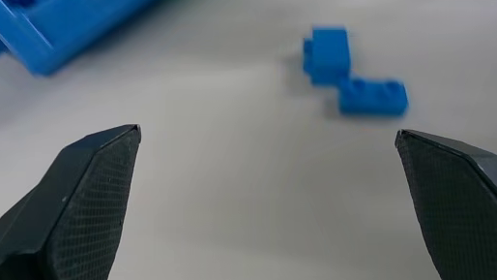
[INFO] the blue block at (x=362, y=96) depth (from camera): 18.4 centimeters
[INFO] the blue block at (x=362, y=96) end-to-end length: 3.2 centimeters
